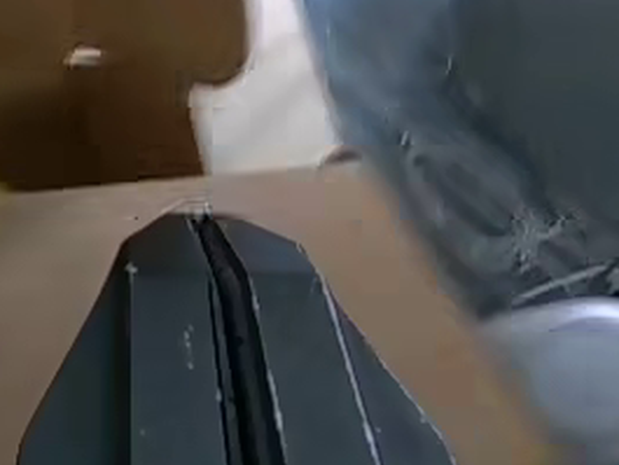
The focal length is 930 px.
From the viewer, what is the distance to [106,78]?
9.43 inches

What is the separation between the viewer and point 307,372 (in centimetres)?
6.8

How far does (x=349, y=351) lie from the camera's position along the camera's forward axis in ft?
0.234

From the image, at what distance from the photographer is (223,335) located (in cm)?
7.0

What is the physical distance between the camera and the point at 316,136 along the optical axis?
299 millimetres

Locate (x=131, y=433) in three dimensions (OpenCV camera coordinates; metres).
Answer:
(-0.012, 0.013, 0.061)

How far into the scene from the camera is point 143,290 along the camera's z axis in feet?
0.237

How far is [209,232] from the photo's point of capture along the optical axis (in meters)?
0.085

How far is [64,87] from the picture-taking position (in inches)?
9.61

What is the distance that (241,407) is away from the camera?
6.5cm

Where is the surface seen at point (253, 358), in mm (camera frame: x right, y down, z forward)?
(-4, 9, 68)

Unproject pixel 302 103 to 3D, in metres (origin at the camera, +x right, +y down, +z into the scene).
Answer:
(-0.003, -0.042, 0.307)
